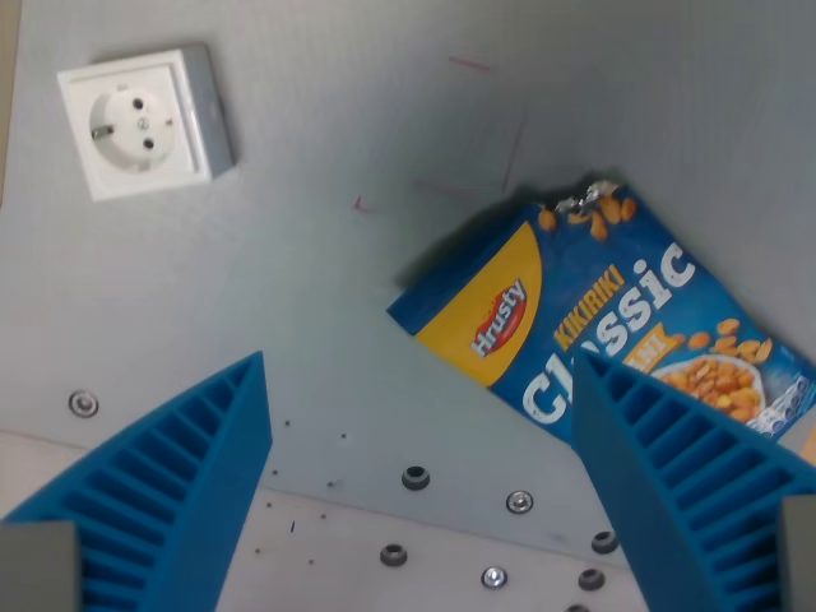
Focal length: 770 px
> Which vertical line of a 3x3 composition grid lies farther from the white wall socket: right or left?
right
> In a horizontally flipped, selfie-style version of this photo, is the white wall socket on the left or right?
right
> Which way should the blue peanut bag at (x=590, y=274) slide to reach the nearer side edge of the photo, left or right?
right
